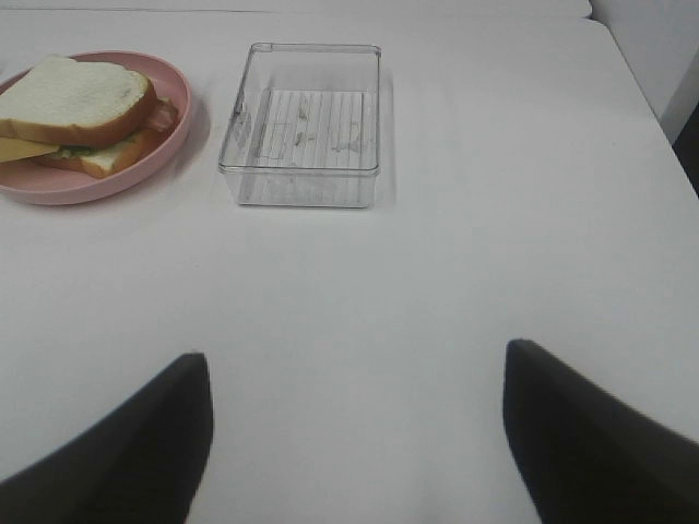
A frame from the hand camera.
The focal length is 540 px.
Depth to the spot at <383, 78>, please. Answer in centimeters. About 60.1cm from the camera.
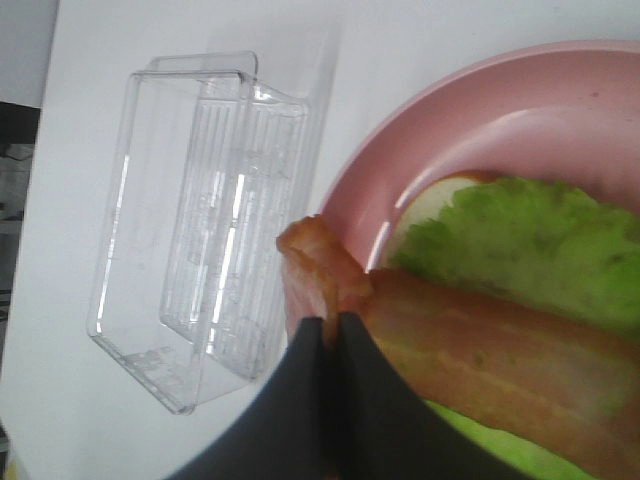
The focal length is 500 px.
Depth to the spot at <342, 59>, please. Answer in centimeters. About 27.4cm from the camera.
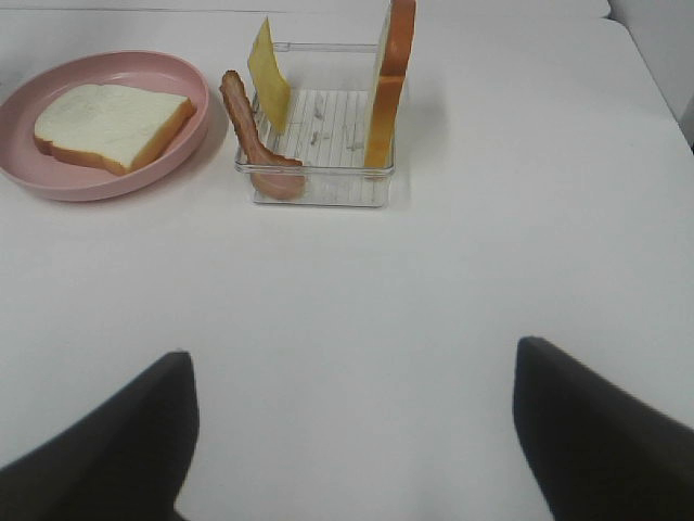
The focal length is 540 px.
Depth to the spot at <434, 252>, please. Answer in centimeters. About 44.3cm from the camera.
